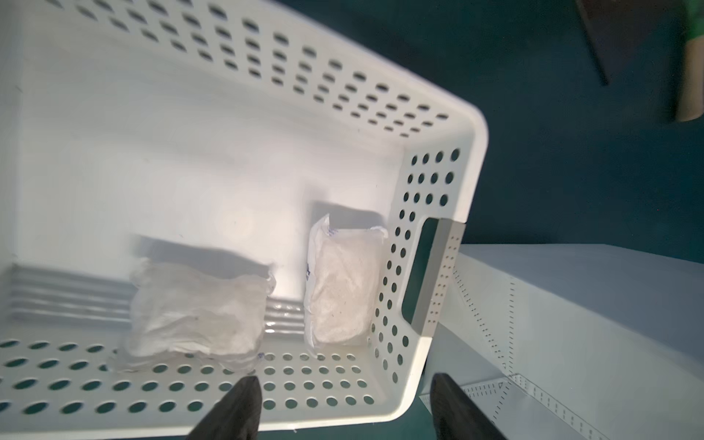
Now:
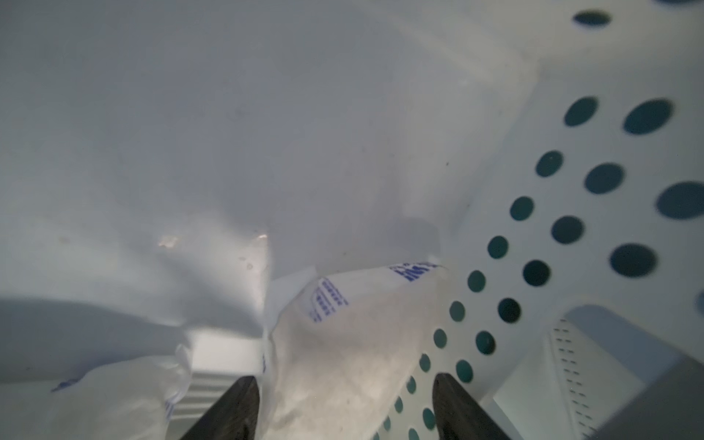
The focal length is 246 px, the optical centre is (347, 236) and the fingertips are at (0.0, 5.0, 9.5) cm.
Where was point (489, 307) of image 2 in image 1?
[402, 238]
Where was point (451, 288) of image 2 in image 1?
[390, 238]
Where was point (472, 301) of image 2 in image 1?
[397, 240]
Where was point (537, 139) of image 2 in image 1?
[406, 172]
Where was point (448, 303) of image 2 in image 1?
[390, 245]
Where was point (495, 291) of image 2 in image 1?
[403, 231]
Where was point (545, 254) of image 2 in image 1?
[413, 209]
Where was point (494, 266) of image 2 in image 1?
[402, 221]
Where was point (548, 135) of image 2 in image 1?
[408, 169]
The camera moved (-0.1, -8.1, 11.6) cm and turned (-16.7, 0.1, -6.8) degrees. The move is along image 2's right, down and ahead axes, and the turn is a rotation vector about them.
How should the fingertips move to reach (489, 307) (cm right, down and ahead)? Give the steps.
In image 1: (402, 238)
Lens distortion: small
With the camera's turn undone = (402, 238) rotated by (16.7, -0.1, 6.8) degrees = (407, 171)
Shift in y = 171 - 307 = -136 px
Pixels from centre = 171 - 236 = -65 px
Depth = (focal length × move down - pixels from centre × move ahead) / shift = (246 × (-8.1) - (-65) × 11.6) / (-136) = (-1992.6 - (-754)) / (-136) = -1238.6 / (-136) = 9.1 cm
Right of the camera = (x - centre x) × depth / focal length = (489 - 347) × 9.1 / 246 = 5.3 cm
Down from the camera = (y - centre y) × depth / focal length = (307 - 236) × 9.1 / 246 = 2.6 cm
Offset = (right, down, depth) - fingertips = (5.3, 2.6, 9.1) - (0.0, 5.0, 9.5) = (5.3, -2.4, -0.4) cm
Between the fingers? no
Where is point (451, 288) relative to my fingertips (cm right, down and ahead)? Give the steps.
In image 1: (390, 238)
Lens distortion: small
With the camera's turn undone = (390, 238) rotated by (16.7, -0.1, 6.8) degrees = (395, 170)
Shift in y = 170 - 288 = -118 px
Pixels from centre = 170 - 236 = -66 px
Depth = (focal length × move down - pixels from centre × move ahead) / shift = (246 × (-8.1) - (-66) × 11.6) / (-118) = (-1992.6 - (-765.6)) / (-118) = -1227 / (-118) = 10.4 cm
Right of the camera ≈ 4.3 cm
Down from the camera ≈ 2.0 cm
Offset = (right, down, depth) - fingertips = (4.3, 2.0, 10.4) - (0.0, 5.0, 9.5) = (4.3, -3.0, 0.9) cm
Between the fingers? no
